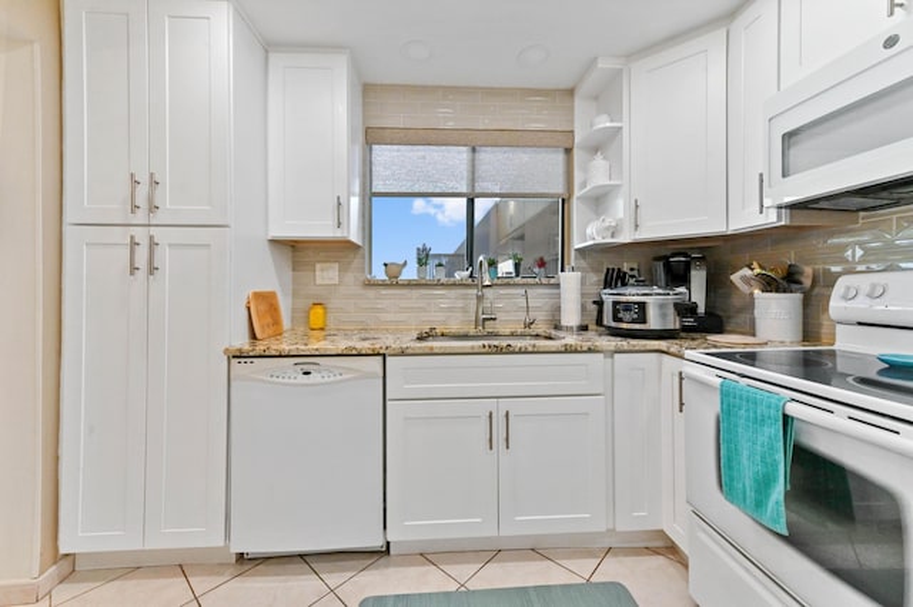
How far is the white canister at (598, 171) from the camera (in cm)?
224.2
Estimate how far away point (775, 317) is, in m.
1.70
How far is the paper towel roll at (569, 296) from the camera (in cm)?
224.4
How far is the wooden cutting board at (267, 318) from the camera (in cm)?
193.1
